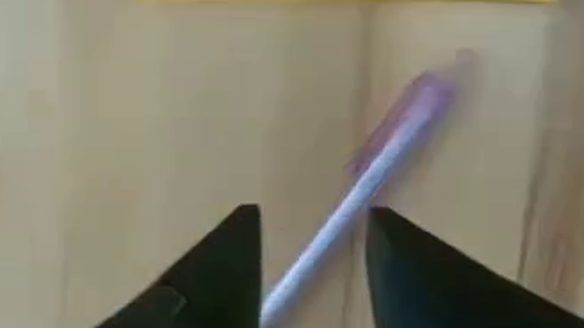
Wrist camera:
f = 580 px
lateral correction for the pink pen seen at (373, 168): 3 cm right
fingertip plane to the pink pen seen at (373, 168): 8 cm
